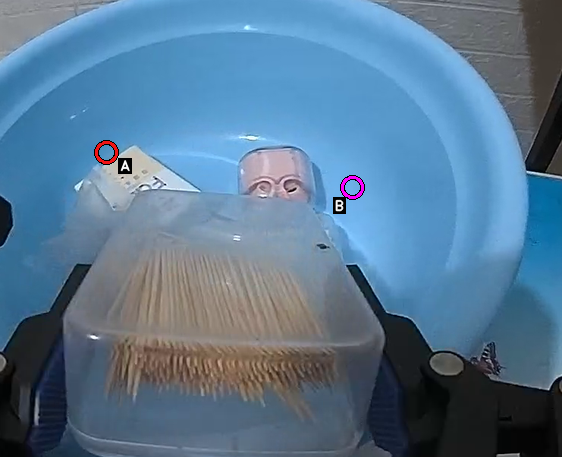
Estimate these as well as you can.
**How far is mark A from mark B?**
0.144 metres or so.

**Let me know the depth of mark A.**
0.258 metres from the camera.

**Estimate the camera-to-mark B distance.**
Approximately 0.251 metres.

